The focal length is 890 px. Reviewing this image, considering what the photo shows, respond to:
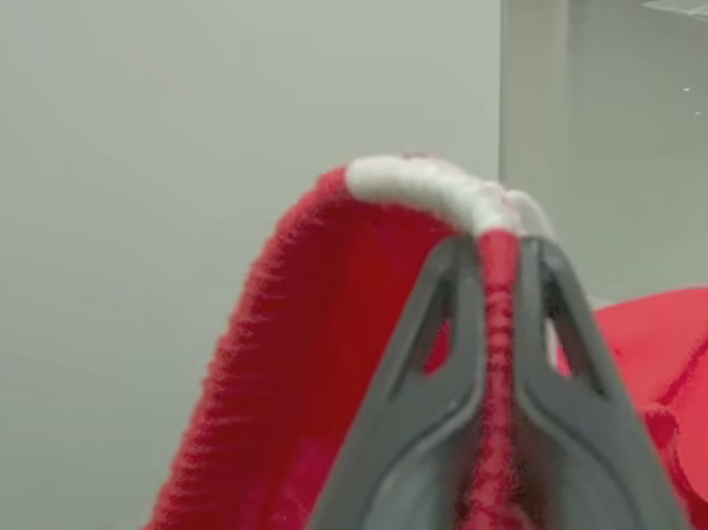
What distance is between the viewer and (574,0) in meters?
3.433

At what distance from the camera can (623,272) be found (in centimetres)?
148.9

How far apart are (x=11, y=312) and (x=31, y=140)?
12.9 centimetres

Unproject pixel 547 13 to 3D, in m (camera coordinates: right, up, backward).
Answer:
(0.742, 0.972, -3.270)

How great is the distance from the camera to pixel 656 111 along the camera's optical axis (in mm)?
2226

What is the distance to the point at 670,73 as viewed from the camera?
2.515m

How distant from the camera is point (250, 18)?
30.21 inches

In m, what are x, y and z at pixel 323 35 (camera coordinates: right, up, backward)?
(-0.028, 0.219, -0.832)

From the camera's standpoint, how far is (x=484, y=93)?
1.020 metres

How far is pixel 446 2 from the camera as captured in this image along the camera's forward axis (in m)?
0.951

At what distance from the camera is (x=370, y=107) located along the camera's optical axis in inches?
35.83

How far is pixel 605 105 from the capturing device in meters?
2.272

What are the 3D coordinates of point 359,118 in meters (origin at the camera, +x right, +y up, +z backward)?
(0.007, 0.152, -0.902)
